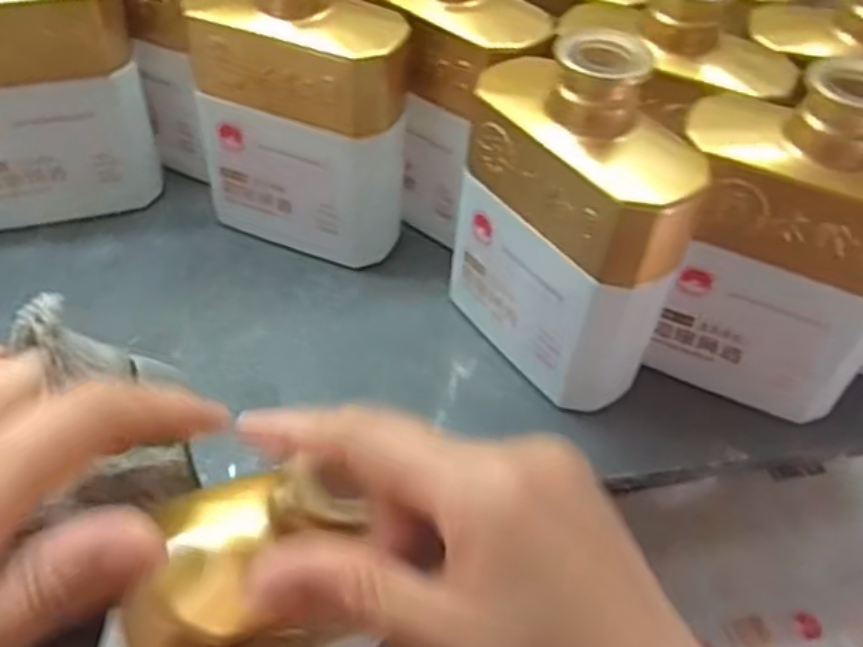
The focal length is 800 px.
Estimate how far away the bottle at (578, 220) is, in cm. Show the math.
Edge pixels: (614, 32), (559, 409)
Real size ≈ 17.7 cm
Size in pixels = √((614 − 559)² + (409 − 32)²) = 381 px
Distance = focal length × real size ÷ size in pixels = 800 × 17.7 ÷ 381 = 37.2 cm
